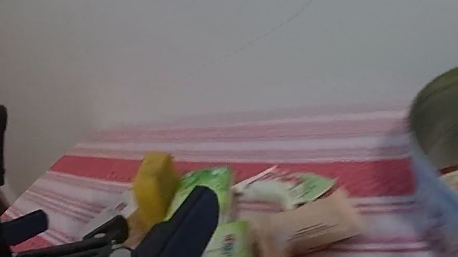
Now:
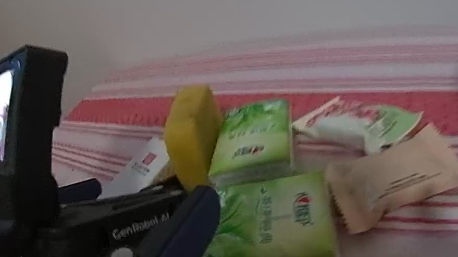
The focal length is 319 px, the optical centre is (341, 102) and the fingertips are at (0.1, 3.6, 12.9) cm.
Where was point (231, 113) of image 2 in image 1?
[185, 176]
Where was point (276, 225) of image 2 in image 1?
[209, 255]
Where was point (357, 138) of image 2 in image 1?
[280, 198]
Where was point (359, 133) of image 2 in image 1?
[281, 195]
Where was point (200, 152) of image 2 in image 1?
[160, 204]
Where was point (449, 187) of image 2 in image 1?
[347, 236]
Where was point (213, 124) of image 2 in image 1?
[171, 183]
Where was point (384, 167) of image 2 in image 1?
[295, 219]
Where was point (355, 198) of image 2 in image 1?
[272, 241]
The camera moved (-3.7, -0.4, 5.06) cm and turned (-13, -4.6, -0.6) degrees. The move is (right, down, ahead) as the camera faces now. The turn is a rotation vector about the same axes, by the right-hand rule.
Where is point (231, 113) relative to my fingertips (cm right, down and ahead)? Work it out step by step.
Match in image 1: (185, 176)
Lens distortion: too large to triangulate
Depth by eye ≈ 21.9 cm
Right of the camera ≈ -7.9 cm
Down from the camera ≈ 0.8 cm
Offset = (right, down, depth) - fingertips = (-7.9, 0.8, 21.9) - (0.1, 3.6, 12.9) = (-8.0, -2.8, 9.0) cm
Between the fingers? no
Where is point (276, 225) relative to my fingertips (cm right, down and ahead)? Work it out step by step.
Match in image 1: (209, 255)
Lens distortion: too large to triangulate
Depth by eye ≈ 14.5 cm
Right of the camera ≈ -3.1 cm
Down from the camera ≈ 6.0 cm
Offset = (right, down, depth) - fingertips = (-3.1, 6.0, 14.5) - (0.1, 3.6, 12.9) = (-3.2, 2.4, 1.6) cm
Between the fingers? no
